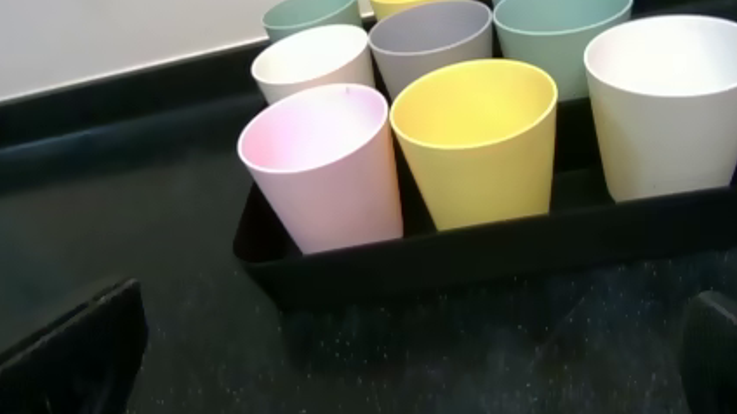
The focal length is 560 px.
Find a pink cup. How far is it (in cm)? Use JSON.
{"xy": [322, 167], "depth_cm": 24.4}
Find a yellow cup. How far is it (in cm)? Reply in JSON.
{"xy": [473, 115], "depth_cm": 30.1}
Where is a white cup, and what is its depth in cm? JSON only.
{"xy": [675, 66], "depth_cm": 28.6}
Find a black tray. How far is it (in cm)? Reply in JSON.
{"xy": [593, 232], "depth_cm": 25.3}
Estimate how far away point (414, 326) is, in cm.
26.8
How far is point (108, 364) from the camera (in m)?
0.09
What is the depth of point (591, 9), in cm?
35.5
